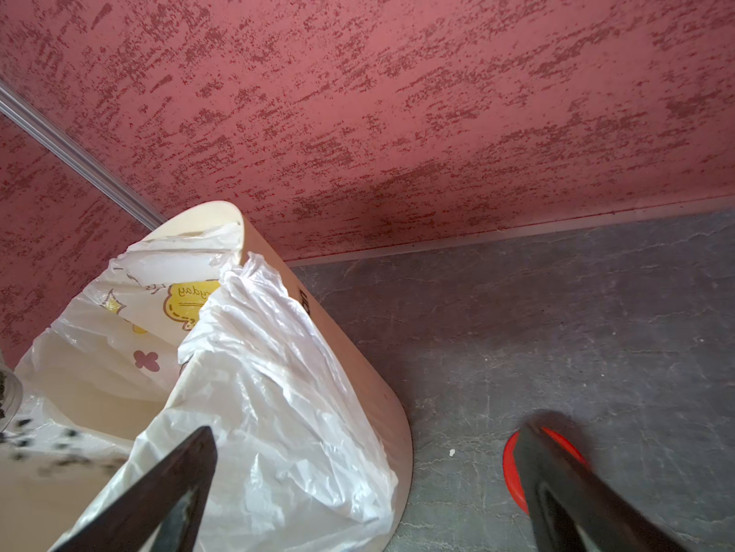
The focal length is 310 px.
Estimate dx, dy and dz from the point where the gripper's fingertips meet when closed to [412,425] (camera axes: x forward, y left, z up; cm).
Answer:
(27.8, -5.4, -11.7)

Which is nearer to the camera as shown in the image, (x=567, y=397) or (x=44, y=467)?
(x=44, y=467)

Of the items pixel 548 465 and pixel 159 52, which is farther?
pixel 159 52

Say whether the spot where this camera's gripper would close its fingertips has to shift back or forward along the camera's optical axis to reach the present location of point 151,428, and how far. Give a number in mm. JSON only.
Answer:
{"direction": "forward", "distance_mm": 24}

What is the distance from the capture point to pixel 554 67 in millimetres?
309

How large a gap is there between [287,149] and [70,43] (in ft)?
1.106

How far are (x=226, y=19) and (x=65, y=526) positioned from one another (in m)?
0.468

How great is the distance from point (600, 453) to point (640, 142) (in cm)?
30.4

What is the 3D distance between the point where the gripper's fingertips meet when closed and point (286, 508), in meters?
0.088

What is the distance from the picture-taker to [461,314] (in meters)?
0.426

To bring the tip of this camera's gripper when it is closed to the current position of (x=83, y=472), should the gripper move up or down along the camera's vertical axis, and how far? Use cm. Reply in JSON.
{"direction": "down", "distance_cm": 9.4}

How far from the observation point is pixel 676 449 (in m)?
0.261

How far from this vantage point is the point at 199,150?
0.537 metres

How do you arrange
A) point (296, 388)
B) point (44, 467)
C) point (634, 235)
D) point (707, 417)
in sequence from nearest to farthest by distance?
point (296, 388) → point (44, 467) → point (707, 417) → point (634, 235)

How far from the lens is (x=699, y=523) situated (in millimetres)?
235

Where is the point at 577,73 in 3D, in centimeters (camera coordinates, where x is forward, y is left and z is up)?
(30.8, -20.9, 18.8)

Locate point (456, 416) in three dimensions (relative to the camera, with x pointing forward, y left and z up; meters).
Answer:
(0.356, -0.101, -0.148)

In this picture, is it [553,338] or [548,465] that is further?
[553,338]

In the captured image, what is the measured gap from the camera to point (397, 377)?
1.377 ft

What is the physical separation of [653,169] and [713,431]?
0.258m

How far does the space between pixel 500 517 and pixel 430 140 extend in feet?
1.286

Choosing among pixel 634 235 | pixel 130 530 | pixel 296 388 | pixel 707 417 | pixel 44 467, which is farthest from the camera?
pixel 634 235

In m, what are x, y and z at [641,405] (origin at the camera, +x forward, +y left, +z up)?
(0.287, -0.248, -0.109)

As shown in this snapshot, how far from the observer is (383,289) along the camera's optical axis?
20.59 inches

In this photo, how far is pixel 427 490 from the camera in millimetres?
330

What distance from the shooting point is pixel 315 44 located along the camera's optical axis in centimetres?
34.9

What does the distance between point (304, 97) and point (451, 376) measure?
38.5 cm
